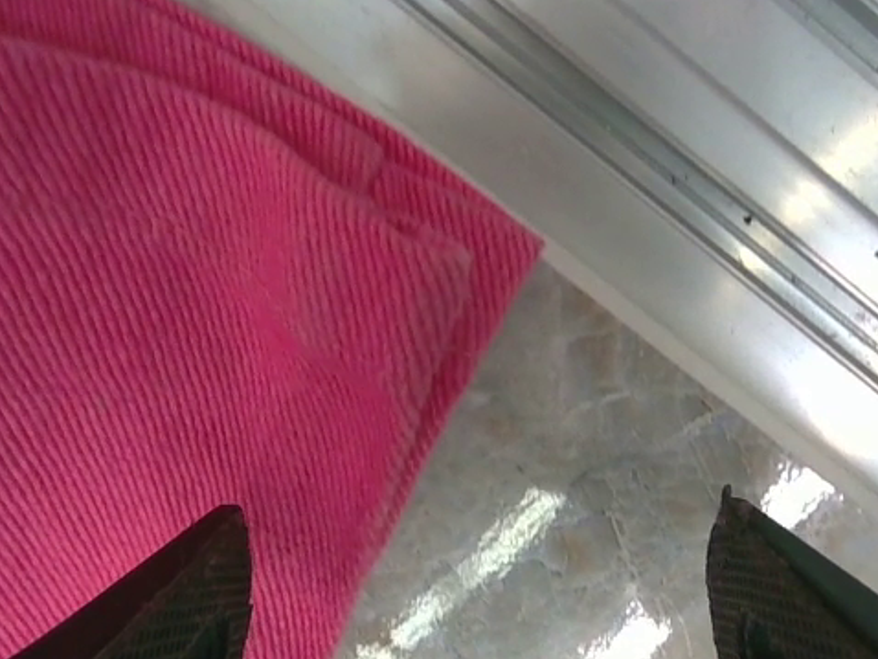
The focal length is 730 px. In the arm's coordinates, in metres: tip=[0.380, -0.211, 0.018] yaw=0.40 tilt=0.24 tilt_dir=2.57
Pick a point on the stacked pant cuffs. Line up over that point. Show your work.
Stacked pant cuffs: at (146, 259)
Going straight down, the gripper lands at: (491, 493)
Offset right in the image ≈ -0.048 m
Offset up in the image ≈ 0.035 m
Image right, in the arm's axes = (cos(yaw), sin(yaw)) = (cos(0.40), sin(0.40)) = (0.921, 0.389)
Image up, in the arm's axes = (-sin(yaw), cos(yaw)) = (-0.389, 0.921)
Move = offset right × image right + offset up × image up = -0.048 × (0.921, 0.389) + 0.035 × (-0.389, 0.921) = (-0.058, 0.014) m
New position = tip + move = (0.380, -0.211) + (-0.058, 0.014) = (0.322, -0.197) m
Length of the move = √((-0.058)² + 0.014²) = 0.060 m
Lined up before moving (within 0.02 m)? 0.060 ≥ 0.02, so no
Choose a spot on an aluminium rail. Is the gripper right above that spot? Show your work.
Aluminium rail: at (700, 112)
Going straight down, the gripper lands at: (491, 493)
Offset right in the image ≈ 0.027 m
Offset up in the image ≈ 0.055 m
Image right, in the arm's axes = (cos(yaw), sin(yaw)) = (cos(0.40), sin(0.40)) = (0.921, 0.389)
Image up, in the arm's axes = (-sin(yaw), cos(yaw)) = (-0.389, 0.921)
Move = offset right × image right + offset up × image up = 0.027 × (0.921, 0.389) + 0.055 × (-0.389, 0.921) = (0.003, 0.061) m
New position = tip + move = (0.380, -0.211) + (0.003, 0.061) = (0.383, -0.150) m
Length of the move = √(0.003² + 0.061²) = 0.061 m
Lined up (within 0.02 m)? 0.061 ≥ 0.02, so no
